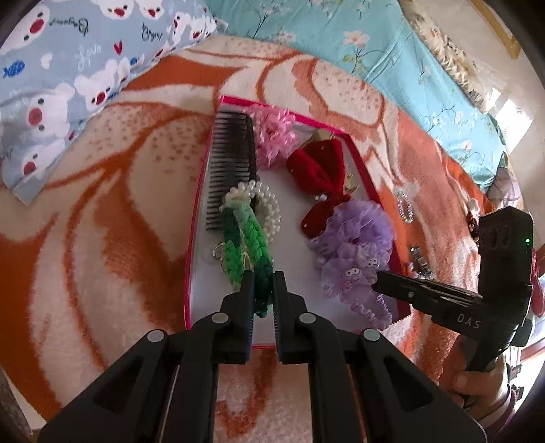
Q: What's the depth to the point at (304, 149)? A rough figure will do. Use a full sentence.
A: Seen from the camera, the point at (304, 149) lies at a depth of 23 cm.
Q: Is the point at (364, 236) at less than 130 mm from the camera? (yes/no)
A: no
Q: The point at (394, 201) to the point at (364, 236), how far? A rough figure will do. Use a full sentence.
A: Taking depth into account, the point at (394, 201) and the point at (364, 236) are 21 cm apart.
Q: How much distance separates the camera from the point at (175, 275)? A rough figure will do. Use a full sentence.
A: The point at (175, 275) is at a depth of 14 cm.
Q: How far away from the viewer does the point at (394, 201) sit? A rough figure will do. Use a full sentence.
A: The camera is separated from the point at (394, 201) by 32 cm.
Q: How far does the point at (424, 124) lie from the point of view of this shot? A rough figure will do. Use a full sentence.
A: Relative to the camera, the point at (424, 124) sits at a depth of 46 cm.
